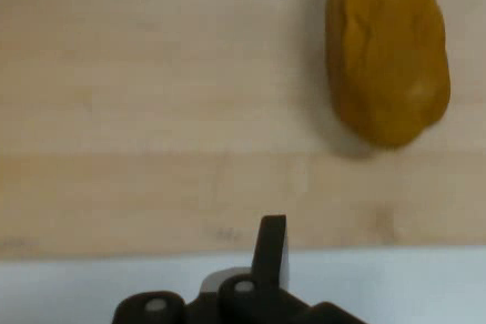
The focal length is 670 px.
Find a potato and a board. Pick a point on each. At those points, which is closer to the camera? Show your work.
Potato: at (388, 46), depth ≈ 27.6 cm
Board: at (133, 90), depth ≈ 31.4 cm
Depths: 27.6 < 31.4
Closer to the camera: potato
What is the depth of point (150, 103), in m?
0.31
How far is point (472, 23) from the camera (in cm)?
34.5
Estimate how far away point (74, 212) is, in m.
0.29
